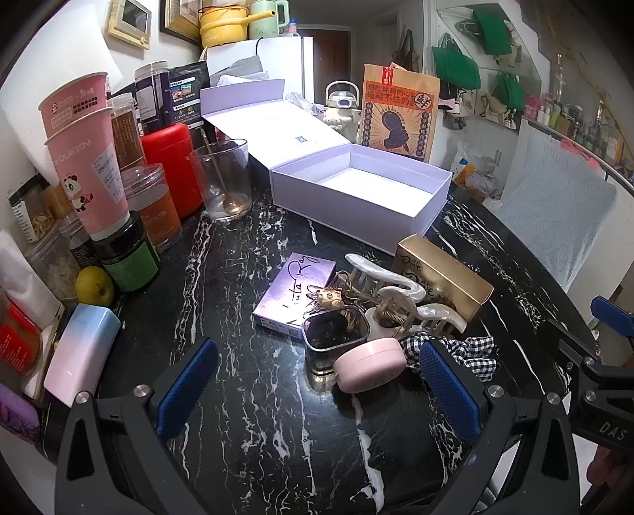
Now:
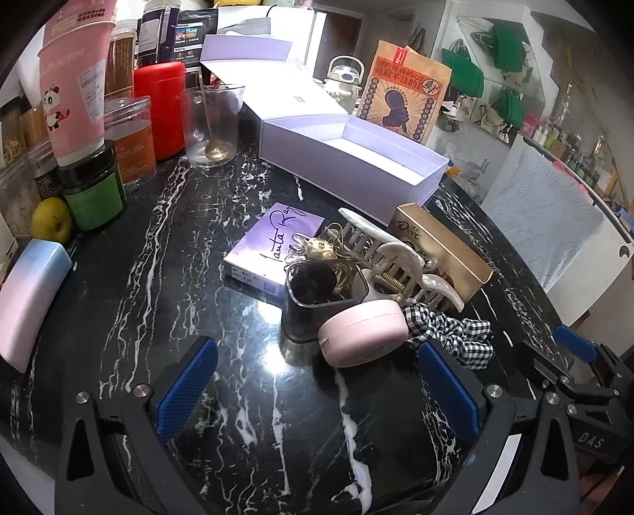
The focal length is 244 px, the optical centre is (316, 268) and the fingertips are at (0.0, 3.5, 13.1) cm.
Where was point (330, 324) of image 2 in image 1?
[340, 362]
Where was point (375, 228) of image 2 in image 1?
[377, 269]
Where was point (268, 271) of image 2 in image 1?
[290, 319]
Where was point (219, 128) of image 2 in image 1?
[232, 182]
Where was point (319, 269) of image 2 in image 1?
[331, 315]
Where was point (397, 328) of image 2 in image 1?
[395, 361]
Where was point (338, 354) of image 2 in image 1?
[348, 384]
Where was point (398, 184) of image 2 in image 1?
[399, 218]
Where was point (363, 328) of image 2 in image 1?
[367, 363]
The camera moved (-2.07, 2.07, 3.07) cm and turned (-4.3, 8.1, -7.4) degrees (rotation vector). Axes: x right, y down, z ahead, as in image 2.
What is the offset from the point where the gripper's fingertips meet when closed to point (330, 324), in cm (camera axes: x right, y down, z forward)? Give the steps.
In image 1: (340, 362)
Lens distortion: small
Without the rotation = (340, 362) rotated by (4.3, -8.1, 7.4) degrees = (295, 342)
Disparity in x = 295 - 330 = -35 px
Pixels from centre = 295 - 316 = -21 px
Depth = (focal length * move right - pixels from centre * move ahead) / disparity = (244 * (-2.07) - (-21) * 3.07) / (-35) = (-505.08 - (-64.47)) / (-35) = -440.61 / (-35) = 12.6 cm
Right of the camera = (x - centre x) * depth / focal length = (330 - 316) * 12.6 / 244 = 0.7 cm
Down from the camera = (y - centre y) * depth / focal length = (324 - 268) * 12.6 / 244 = 2.9 cm
From the fingertips = (right, down, depth) - fingertips = (0.7, 2.9, 12.6) - (0.0, 3.5, 13.1) = (0.7, -0.6, -0.5) cm
Between the fingers? yes
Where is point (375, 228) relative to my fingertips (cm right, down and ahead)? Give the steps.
In image 1: (377, 269)
Lens distortion: small
Without the rotation = (377, 269) rotated by (4.3, -8.1, 7.4) degrees = (342, 256)
Disparity in x = 342 - 375 = -33 px
Pixels from centre = 342 - 316 = 26 px
Depth = (focal length * move right - pixels from centre * move ahead) / disparity = (244 * (-2.07) - 26 * 3.07) / (-33) = (-505.08 - 79.82) / (-33) = -584.9 / (-33) = 17.7 cm
Right of the camera: about 4.4 cm
Down from the camera: about -3.0 cm
From the fingertips = (right, down, depth) - fingertips = (4.4, -3.0, 17.7) - (0.0, 3.5, 13.1) = (4.4, -6.5, 4.6) cm
Between the fingers? no
